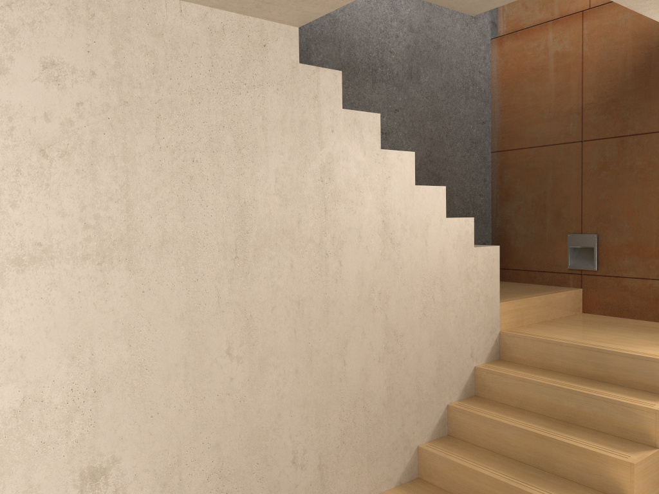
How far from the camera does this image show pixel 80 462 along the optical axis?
2.07 m

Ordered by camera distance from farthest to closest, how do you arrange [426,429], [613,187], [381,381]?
[613,187] > [426,429] > [381,381]

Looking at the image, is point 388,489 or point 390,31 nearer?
point 388,489

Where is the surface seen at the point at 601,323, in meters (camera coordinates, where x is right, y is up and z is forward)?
(1.81, -0.51, 3.80)

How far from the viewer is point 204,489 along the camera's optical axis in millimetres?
2382

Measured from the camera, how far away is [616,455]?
258 centimetres

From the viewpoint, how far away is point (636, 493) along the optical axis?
2.50 metres

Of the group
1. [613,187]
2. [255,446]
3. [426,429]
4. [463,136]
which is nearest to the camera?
[255,446]

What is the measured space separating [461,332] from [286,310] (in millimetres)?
1262

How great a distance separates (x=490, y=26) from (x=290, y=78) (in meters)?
2.82

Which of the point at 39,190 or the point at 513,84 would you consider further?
the point at 513,84

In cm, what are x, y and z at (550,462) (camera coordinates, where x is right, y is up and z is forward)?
(108, -106, 280)

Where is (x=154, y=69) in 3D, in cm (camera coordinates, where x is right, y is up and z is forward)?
(-67, 68, 220)

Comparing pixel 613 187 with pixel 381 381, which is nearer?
pixel 381 381

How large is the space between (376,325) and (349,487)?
0.82 meters

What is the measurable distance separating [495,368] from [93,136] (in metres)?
2.53

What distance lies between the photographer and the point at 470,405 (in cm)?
328

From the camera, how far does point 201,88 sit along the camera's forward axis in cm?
232

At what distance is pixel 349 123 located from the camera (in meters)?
2.80

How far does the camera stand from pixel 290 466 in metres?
2.64

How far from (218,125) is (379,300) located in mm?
1213

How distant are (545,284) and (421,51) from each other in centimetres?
202

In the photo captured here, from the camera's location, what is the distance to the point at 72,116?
202 centimetres
